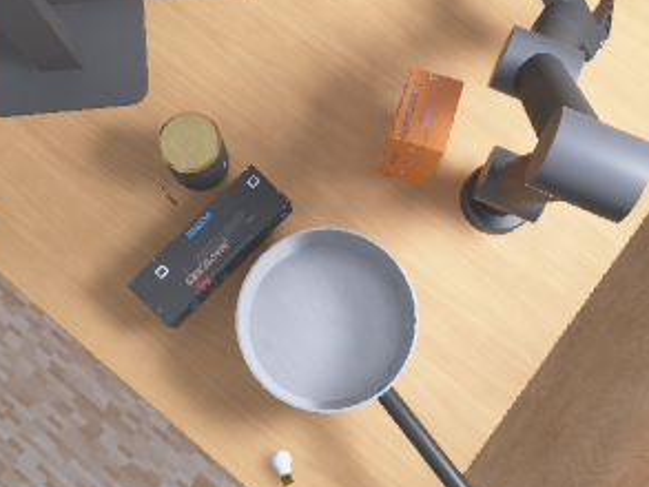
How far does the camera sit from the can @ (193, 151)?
~907 millimetres
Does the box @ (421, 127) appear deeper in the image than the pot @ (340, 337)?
No
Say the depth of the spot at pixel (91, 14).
~1032 millimetres
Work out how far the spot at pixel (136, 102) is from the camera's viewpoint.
~1021 millimetres
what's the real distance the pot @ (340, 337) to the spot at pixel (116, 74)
~446 millimetres
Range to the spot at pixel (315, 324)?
~988 millimetres
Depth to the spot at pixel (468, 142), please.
~1029 millimetres
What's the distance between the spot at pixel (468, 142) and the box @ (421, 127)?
~192 millimetres
